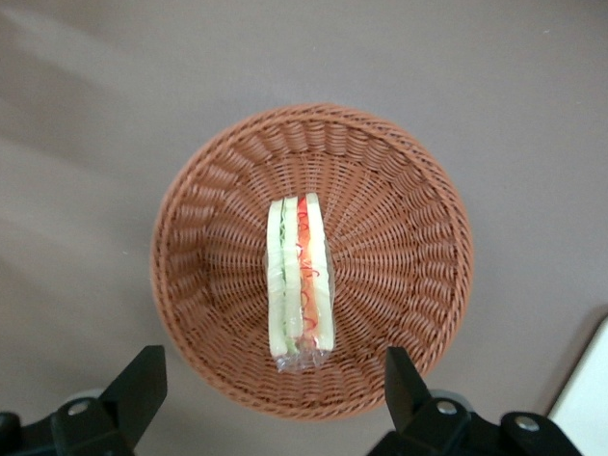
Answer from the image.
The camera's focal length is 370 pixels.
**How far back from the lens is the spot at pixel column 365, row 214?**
37.5 cm

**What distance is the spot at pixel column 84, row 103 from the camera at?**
37.8 cm

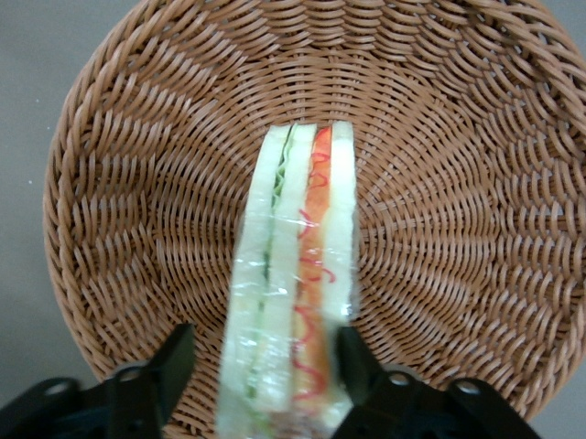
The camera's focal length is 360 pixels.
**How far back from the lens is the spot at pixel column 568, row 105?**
16.2 cm

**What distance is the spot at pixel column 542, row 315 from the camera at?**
19.5 cm

